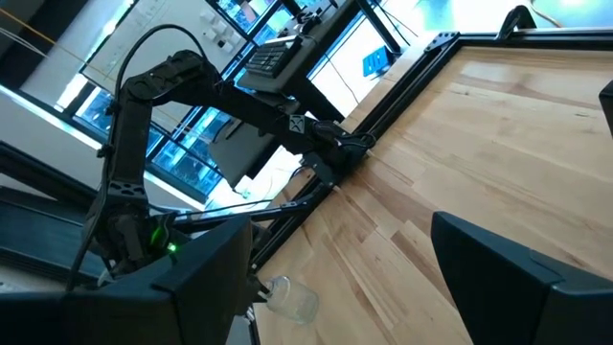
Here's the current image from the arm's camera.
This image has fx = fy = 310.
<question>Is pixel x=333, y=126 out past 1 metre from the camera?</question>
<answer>Nope.</answer>
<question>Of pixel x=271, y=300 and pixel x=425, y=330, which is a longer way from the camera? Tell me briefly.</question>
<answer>My answer is pixel x=271, y=300.</answer>
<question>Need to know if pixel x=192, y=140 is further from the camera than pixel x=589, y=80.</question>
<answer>Yep.</answer>
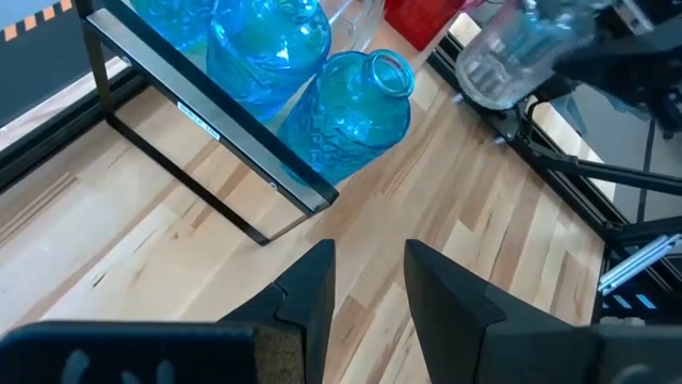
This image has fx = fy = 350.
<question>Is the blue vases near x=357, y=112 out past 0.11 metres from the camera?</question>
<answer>Yep.</answer>
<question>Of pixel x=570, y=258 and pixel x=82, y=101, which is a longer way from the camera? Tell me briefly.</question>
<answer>My answer is pixel x=570, y=258.</answer>
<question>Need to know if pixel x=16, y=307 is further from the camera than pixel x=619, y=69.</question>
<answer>Yep.</answer>
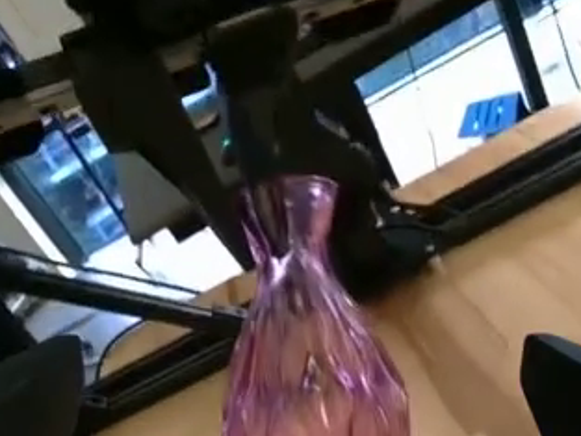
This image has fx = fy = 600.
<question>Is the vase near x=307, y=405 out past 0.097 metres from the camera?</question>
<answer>Yep.</answer>
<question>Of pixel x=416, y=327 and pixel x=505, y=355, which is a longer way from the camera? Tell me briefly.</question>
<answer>My answer is pixel x=416, y=327.</answer>
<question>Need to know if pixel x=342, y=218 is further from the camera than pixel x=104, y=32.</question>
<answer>Yep.</answer>
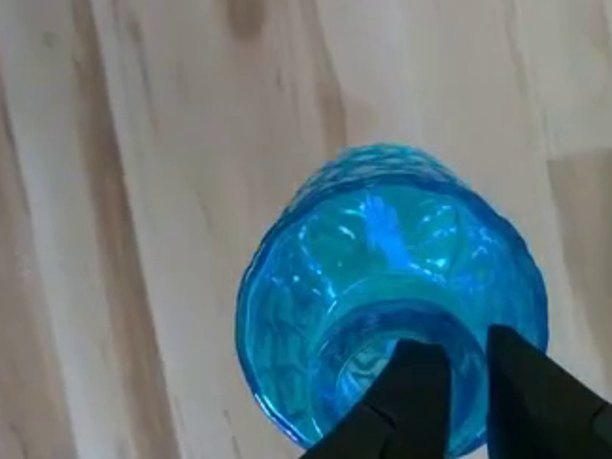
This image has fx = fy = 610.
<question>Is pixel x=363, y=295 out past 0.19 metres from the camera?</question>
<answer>Nope.</answer>
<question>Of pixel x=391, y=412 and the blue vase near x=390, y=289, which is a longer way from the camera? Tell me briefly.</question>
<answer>My answer is the blue vase near x=390, y=289.</answer>
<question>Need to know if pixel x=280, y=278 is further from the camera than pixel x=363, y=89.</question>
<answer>Nope.</answer>
